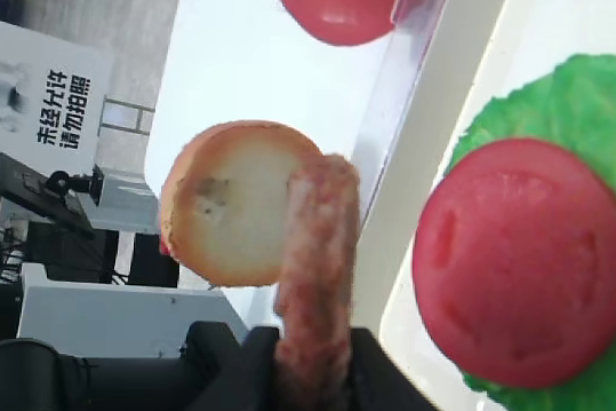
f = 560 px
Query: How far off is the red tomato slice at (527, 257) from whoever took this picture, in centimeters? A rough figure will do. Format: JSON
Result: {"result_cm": 18}
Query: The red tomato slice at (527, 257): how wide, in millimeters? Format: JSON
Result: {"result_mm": 80}
